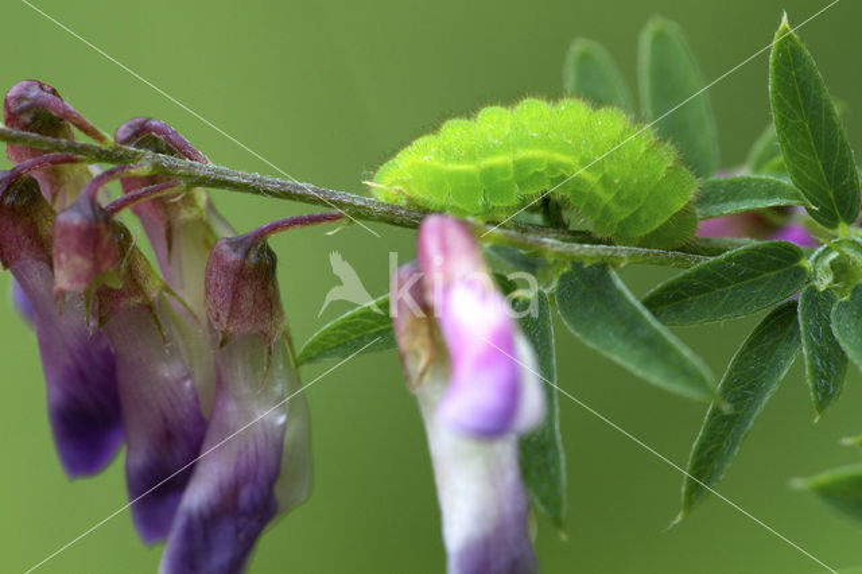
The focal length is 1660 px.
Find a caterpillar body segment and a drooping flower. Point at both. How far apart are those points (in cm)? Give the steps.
Caterpillar body segment: at (547, 163), depth ≈ 7.0 cm
Drooping flower: at (138, 355), depth ≈ 7.1 cm
Difference in the image plane ≈ 1.9 cm
Depth difference = 7.1 - 7.0 = 0.1 cm
Straight-line distance = sqrt(difference in the image plane^2 + depth difference^2) = sqrt(1.9^2 + 0.1^2) = 1.9 cm
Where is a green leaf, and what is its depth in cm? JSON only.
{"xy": [548, 434], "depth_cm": 6.3}
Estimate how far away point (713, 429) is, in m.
0.067
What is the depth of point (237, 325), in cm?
7.0
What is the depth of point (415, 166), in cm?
7.0
